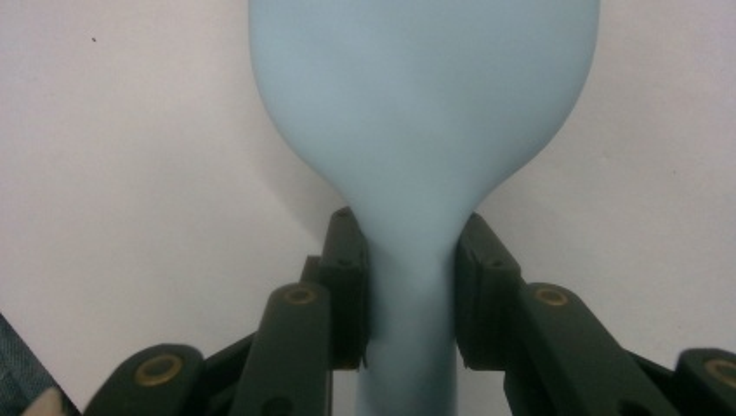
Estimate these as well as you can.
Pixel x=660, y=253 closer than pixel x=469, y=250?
no
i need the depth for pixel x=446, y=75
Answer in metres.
approximately 0.075 m
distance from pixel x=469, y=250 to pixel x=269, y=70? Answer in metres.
approximately 0.057 m
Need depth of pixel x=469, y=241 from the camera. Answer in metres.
approximately 0.084 m
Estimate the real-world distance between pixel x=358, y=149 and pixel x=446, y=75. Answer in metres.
approximately 0.023 m
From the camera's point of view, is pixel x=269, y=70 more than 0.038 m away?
yes
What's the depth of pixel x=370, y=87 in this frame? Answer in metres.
approximately 0.077 m
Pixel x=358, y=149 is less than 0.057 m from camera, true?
no
